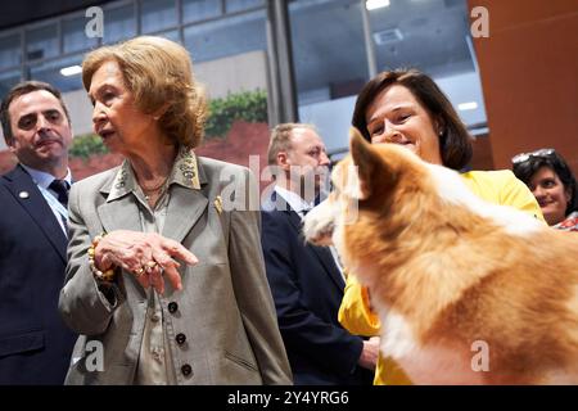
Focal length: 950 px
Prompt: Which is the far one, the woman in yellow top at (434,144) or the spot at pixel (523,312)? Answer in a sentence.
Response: The woman in yellow top at (434,144) sits farther back.

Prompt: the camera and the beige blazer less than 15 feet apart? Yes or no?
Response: Yes

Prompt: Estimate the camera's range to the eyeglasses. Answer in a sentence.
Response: It's 9.6 feet away.

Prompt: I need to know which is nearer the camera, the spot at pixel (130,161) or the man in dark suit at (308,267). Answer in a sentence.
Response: The spot at pixel (130,161) sits closer.

